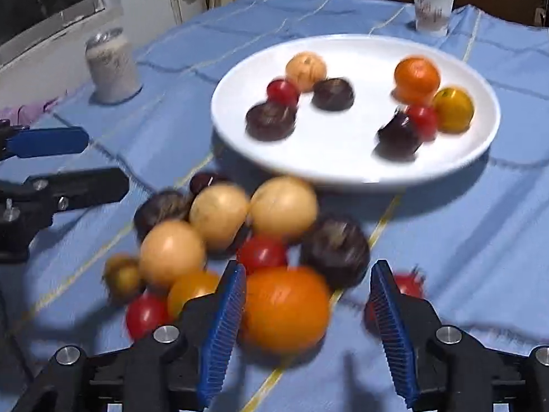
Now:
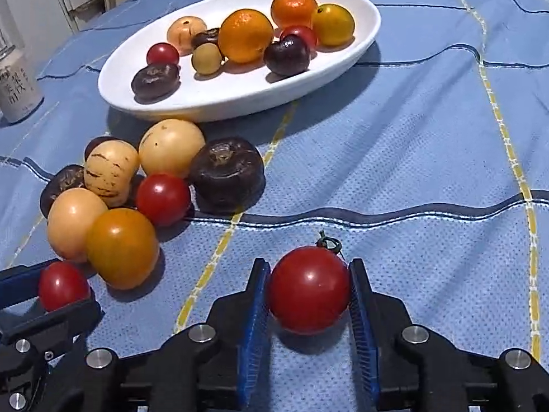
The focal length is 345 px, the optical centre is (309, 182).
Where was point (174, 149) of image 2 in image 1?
[289, 215]
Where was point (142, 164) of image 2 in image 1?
[252, 218]
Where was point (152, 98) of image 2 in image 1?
[265, 140]
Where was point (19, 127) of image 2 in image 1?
[112, 111]
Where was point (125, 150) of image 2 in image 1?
[239, 201]
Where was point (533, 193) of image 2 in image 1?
out of view
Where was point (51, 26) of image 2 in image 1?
[152, 0]
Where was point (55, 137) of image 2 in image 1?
[153, 143]
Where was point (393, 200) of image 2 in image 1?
[475, 315]
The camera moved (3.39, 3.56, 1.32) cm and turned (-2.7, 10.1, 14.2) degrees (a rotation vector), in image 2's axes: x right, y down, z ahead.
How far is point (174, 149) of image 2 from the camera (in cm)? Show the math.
Same point in image 1: (289, 215)
Lens distortion: too large to triangulate
Depth by eye ~ 18.5 cm
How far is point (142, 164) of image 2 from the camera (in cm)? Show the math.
Same point in image 1: (252, 218)
Lens distortion: too large to triangulate
Depth by eye ~ 18.6 cm
